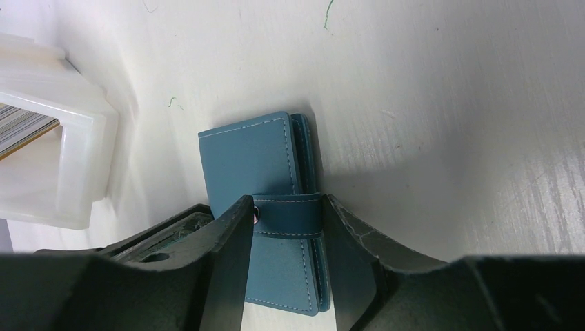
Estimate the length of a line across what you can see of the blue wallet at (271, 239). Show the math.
Real size ≈ 10.2 cm
Opposite edges: (251, 119), (283, 310)
Apparent size = √((283 − 251)² + (310 − 119)²) = 194 px
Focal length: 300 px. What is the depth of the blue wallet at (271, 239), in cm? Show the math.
Depth = focal length × real size ÷ apparent size = 300 × 10.2 ÷ 194 = 15.8 cm
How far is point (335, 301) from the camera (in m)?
0.104
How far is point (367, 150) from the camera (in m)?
0.137
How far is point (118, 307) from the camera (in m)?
0.038
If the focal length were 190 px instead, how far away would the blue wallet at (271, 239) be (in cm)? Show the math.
Depth = focal length × real size ÷ apparent size = 190 × 10.2 ÷ 194 = 10.0 cm
